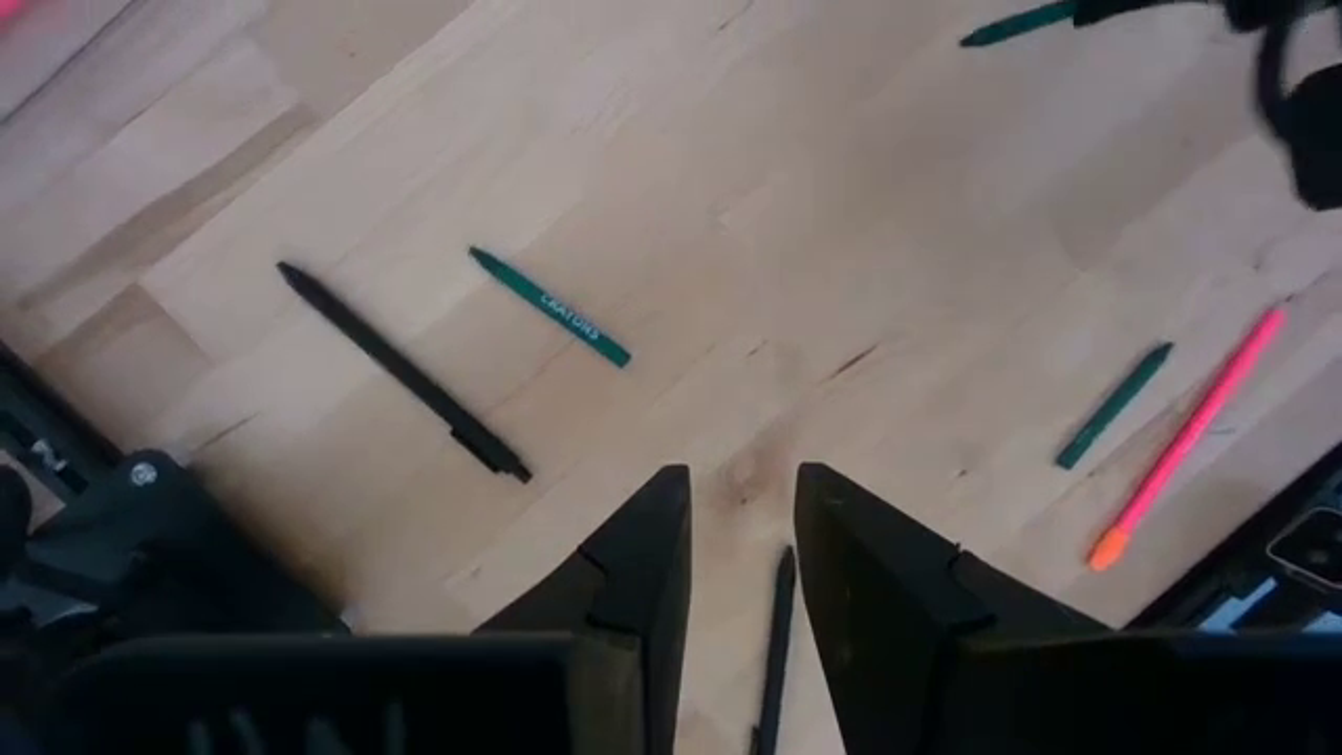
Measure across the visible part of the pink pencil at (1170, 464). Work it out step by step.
Physical size ≈ 17.8 cm
Edges: (1094, 570), (1282, 309)
Size in pixels = √((1282 - 1094)² + (570 - 309)²) = 322 px
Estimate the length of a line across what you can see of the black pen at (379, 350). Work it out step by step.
Physical size ≈ 14.7 cm
Edges: (282, 263), (525, 482)
Size in pixels = √((525 - 282)² + (482 - 263)²) = 327 px
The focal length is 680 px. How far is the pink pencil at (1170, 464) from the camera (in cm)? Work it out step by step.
Distance from the camera = focal length × physical size / size in pixels = 680 × 17.8 / 322 = 37.6 cm
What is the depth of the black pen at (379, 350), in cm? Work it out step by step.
Distance from the camera = focal length × physical size / size in pixels = 680 × 14.7 / 327 = 30.6 cm
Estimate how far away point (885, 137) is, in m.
0.333
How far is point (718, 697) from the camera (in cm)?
36.4
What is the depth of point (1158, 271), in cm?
36.4
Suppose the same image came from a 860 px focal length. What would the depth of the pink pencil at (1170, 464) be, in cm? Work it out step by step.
Distance from the camera = focal length × physical size / size in pixels = 860 × 17.8 / 322 = 47.5 cm
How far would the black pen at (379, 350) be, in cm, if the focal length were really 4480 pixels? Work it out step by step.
Distance from the camera = focal length × physical size / size in pixels = 4480 × 14.7 / 327 = 201.4 cm
